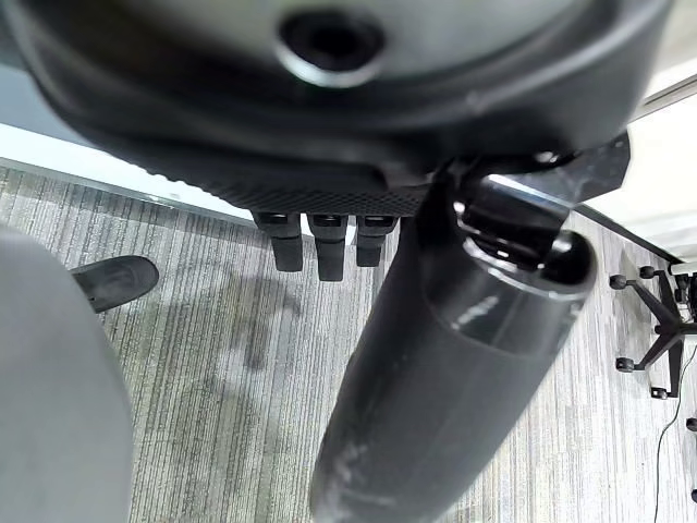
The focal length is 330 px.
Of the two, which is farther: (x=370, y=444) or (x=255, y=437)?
(x=255, y=437)

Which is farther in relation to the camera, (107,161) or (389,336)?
(107,161)

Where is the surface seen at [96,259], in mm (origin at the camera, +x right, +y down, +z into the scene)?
(-435, -24, 537)

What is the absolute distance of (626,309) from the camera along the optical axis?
4.390 feet

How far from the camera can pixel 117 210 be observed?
56.0 cm

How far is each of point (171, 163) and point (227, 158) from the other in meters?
0.011

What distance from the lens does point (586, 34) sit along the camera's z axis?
4.3cm

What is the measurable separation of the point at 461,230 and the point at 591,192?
2.7 cm

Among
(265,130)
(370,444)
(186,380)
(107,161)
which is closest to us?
(265,130)

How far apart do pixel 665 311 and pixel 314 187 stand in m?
1.685

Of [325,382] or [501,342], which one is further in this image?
[325,382]

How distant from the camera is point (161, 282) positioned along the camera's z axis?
0.580m

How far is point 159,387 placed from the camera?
560mm

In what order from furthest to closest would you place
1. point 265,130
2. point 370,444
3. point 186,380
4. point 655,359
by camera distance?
1. point 655,359
2. point 186,380
3. point 370,444
4. point 265,130

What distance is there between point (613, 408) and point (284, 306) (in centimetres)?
127.4

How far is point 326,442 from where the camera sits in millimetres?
100

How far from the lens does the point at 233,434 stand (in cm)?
60.8

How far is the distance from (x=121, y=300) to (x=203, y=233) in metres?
0.176

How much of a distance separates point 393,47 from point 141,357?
0.653m

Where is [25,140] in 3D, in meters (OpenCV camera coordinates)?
(-0.403, -0.160, 0.387)

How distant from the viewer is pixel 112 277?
1.631 ft

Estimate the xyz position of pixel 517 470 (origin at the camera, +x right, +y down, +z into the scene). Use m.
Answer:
(0.441, 0.562, 0.950)

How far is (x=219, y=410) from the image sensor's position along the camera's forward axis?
23.67 inches
